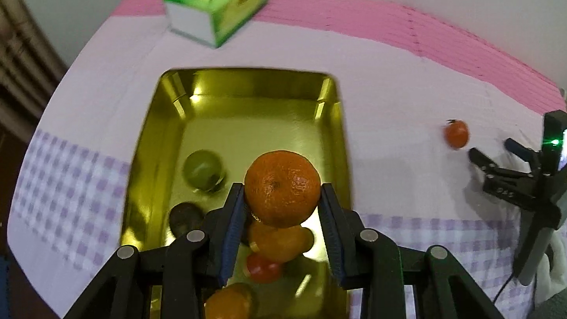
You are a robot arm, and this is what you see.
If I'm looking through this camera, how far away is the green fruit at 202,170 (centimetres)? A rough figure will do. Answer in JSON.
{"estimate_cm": 19}
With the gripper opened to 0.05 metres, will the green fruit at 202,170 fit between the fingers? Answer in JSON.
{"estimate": true}
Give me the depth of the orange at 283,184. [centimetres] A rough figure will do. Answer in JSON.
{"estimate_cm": 11}
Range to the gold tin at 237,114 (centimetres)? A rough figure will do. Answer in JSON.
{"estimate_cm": 25}
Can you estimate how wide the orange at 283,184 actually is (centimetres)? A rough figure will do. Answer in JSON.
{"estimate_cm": 3}
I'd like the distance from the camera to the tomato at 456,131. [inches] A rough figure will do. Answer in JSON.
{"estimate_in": 9}
